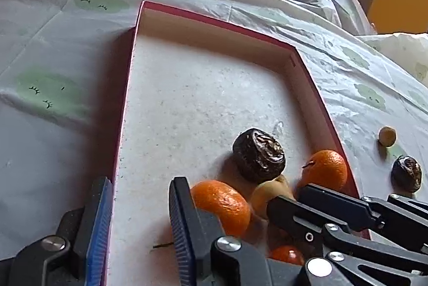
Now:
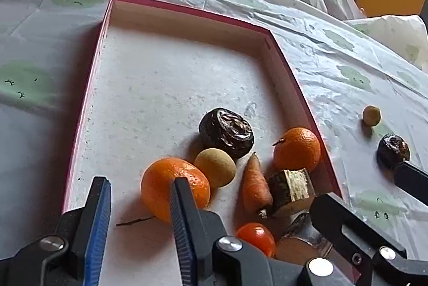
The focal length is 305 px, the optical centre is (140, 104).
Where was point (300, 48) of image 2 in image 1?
[320, 65]
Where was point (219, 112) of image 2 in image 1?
[254, 133]
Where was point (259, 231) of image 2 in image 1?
[292, 254]
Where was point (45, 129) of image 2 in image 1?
[75, 144]
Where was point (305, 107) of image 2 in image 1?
[331, 128]
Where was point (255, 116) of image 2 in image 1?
[282, 135]
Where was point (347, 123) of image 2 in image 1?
[365, 143]
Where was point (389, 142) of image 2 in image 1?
[404, 163]
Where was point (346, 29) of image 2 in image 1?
[361, 47]
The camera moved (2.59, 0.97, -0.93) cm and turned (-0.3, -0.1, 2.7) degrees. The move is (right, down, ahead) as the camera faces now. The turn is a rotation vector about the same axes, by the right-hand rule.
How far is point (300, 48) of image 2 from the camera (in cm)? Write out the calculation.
In image 1: (320, 65)
Lens distortion: too large to triangulate
Depth ~ 36.9 cm
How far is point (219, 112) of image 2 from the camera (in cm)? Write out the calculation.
In image 1: (254, 133)
Lens distortion: too large to triangulate
Depth ~ 22.0 cm
